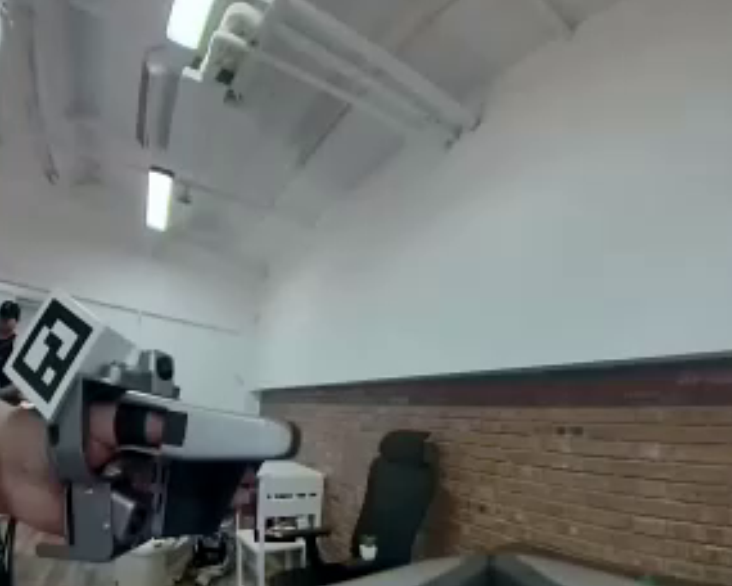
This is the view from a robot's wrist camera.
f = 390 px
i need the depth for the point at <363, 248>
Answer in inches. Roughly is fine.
115 inches
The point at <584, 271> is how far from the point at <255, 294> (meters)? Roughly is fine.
4.80 meters
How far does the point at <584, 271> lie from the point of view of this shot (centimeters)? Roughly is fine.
118 centimeters
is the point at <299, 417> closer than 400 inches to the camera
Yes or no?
yes
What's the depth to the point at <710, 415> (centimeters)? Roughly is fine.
76 centimeters
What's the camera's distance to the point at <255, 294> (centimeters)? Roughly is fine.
543 centimeters
